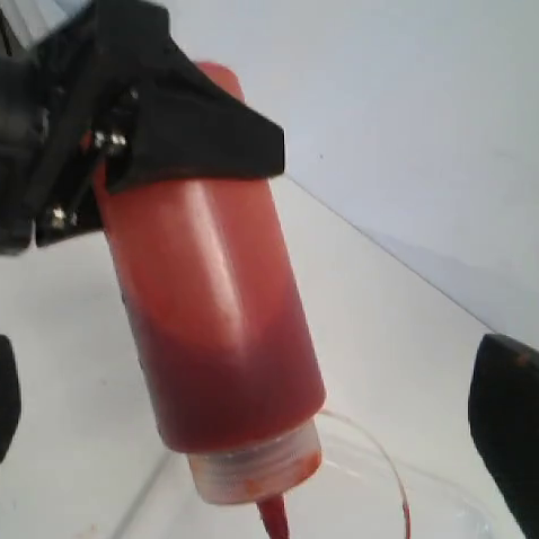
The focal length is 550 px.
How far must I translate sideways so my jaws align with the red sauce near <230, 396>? For the red sauce near <230, 396>: 0.1 in left.
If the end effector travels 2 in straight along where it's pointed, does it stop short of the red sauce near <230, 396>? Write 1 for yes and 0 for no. 0
